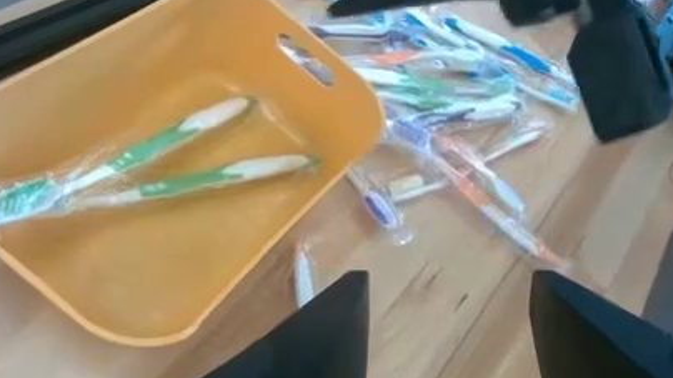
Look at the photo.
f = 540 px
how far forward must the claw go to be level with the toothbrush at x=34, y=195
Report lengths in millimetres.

147 millimetres

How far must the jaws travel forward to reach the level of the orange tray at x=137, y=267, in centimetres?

17.9 centimetres

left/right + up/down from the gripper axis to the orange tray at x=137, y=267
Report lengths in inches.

6.6 inches to the left; 3.6 inches down

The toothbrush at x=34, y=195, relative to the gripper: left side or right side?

left

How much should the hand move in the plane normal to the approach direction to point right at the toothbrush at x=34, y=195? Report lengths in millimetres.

194 millimetres to the left; 35 millimetres down

